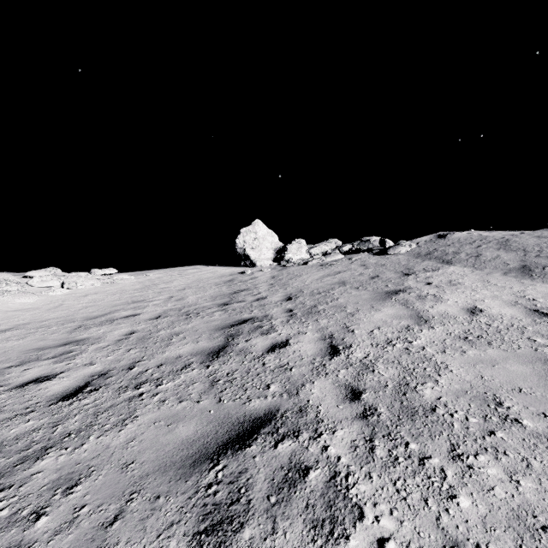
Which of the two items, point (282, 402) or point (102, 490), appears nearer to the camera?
point (102, 490)

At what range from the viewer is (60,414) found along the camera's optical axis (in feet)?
11.9

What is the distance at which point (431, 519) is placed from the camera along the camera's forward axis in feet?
5.86

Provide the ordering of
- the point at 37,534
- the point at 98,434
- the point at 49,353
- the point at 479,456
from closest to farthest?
the point at 37,534, the point at 479,456, the point at 98,434, the point at 49,353

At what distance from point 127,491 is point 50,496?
0.67 m

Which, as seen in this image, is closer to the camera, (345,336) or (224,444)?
(224,444)

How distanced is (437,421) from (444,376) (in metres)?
1.00

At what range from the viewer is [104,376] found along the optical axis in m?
4.68

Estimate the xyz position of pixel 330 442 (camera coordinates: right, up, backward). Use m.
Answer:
(0.53, -1.57, -2.56)

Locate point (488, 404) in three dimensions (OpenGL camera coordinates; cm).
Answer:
(224, -136, -286)

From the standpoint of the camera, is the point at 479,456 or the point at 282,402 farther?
the point at 282,402

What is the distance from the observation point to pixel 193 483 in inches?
87.8

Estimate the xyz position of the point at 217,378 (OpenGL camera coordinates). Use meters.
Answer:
(-0.85, -1.59, -4.16)

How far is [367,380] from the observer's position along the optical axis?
362 centimetres

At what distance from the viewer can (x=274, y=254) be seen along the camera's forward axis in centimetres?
1731

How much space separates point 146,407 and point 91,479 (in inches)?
45.5

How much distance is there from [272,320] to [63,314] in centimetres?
762

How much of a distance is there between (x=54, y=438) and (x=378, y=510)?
11.2ft

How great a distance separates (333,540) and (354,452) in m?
0.78

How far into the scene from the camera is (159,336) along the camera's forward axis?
649 cm

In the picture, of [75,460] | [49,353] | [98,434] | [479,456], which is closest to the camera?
[479,456]

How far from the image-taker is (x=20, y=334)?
7352mm

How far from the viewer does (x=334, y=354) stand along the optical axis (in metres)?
4.54
